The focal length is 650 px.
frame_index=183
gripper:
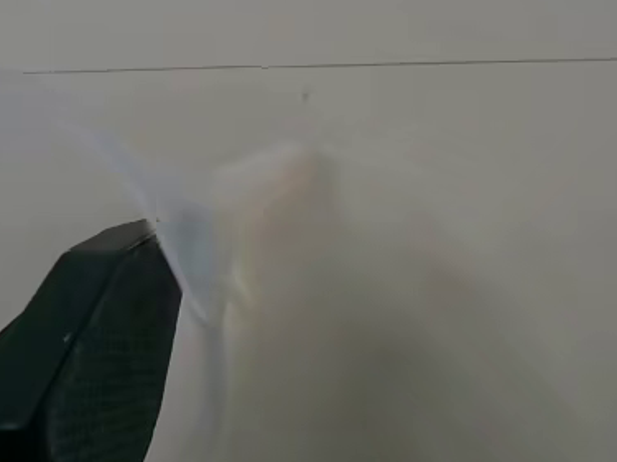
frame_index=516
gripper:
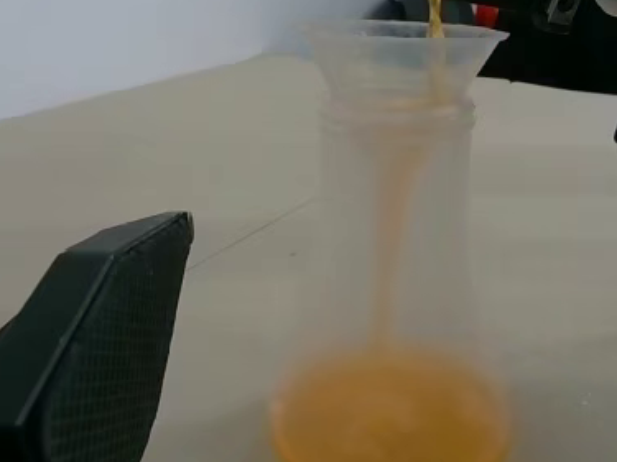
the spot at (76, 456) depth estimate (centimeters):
6.6
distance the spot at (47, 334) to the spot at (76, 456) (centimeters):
1.2
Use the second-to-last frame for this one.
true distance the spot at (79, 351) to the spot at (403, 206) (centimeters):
10.2
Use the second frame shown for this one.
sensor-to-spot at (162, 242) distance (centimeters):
9.0
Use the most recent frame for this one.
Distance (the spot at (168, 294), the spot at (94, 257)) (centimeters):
1.8
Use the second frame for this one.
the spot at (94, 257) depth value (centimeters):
7.7
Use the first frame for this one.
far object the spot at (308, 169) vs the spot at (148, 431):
spot at (308, 169)
